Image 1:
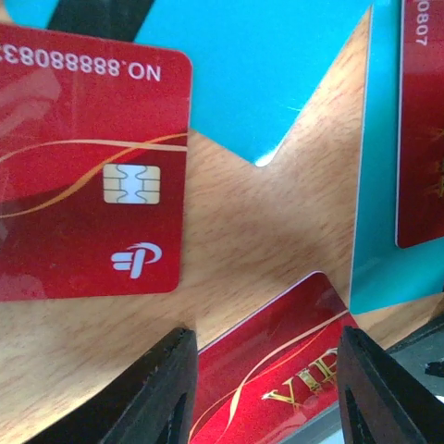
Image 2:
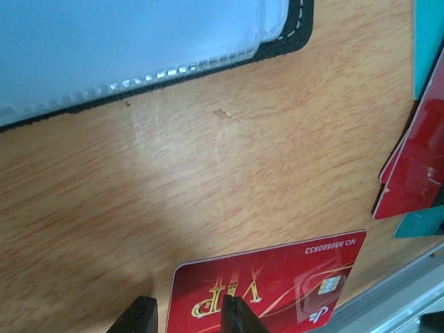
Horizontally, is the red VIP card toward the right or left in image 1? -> left
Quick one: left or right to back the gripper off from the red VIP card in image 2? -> left
